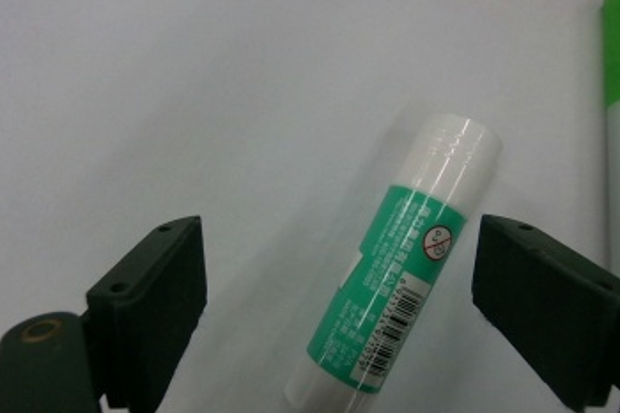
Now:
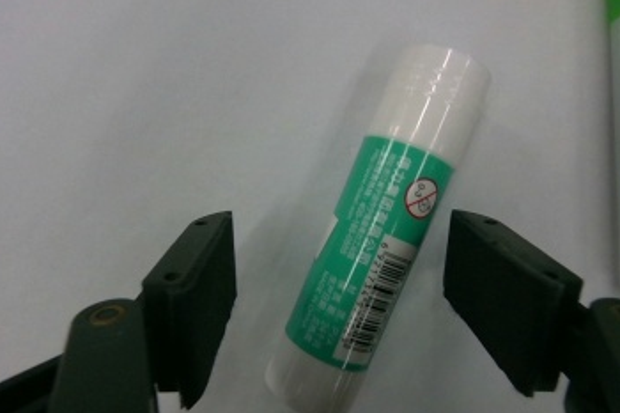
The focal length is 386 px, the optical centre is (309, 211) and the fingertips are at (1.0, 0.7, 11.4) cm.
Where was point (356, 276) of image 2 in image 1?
[376, 305]
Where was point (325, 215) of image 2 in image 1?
[350, 250]
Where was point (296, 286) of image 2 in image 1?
[319, 310]
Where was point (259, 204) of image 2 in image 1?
[289, 235]
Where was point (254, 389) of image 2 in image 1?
[272, 401]
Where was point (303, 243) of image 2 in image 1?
[328, 273]
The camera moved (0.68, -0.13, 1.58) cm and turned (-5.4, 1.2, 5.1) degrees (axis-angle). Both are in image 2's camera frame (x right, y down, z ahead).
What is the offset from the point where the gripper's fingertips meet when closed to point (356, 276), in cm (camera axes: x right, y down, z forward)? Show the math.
In image 1: (376, 305)
Lens distortion: small
Without the rotation = (376, 305) rotated by (5.4, -1.2, -5.1) degrees = (373, 261)
Shift in x = 373 - 356 = 17 px
Pixels from centre = 373 - 309 = 64 px
Depth = (focal length * move right - pixels from centre * move ahead) / shift = (386 * 0.68 - 64 * 1.58) / 17 = (262.48 - 101.12) / 17 = 161.36 / 17 = 9.5 cm
Right of the camera = (x - centre x) * depth / focal length = (356 - 309) * 9.5 / 386 = 1.2 cm
Down from the camera = (y - centre y) * depth / focal length = (276 - 211) * 9.5 / 386 = 1.6 cm
Offset = (right, down, depth) - fingertips = (1.2, 1.6, 9.5) - (1.0, 0.7, 11.4) = (0.2, 0.9, -1.9) cm
Between the fingers? yes
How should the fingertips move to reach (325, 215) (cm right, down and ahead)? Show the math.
In image 1: (350, 250)
Lens distortion: small, but there's too little parallax to triangulate reliably
Depth by eye: about 12.0 cm
Right of the camera = (x - centre x) * depth / focal length = (325 - 309) * 12.0 / 386 = 0.5 cm
Down from the camera = (y - centre y) * depth / focal length = (215 - 211) * 12.0 / 386 = 0.1 cm
Offset = (right, down, depth) - fingertips = (0.5, 0.1, 12.0) - (1.0, 0.7, 11.4) = (-0.5, -0.6, 0.6) cm
Between the fingers? maybe
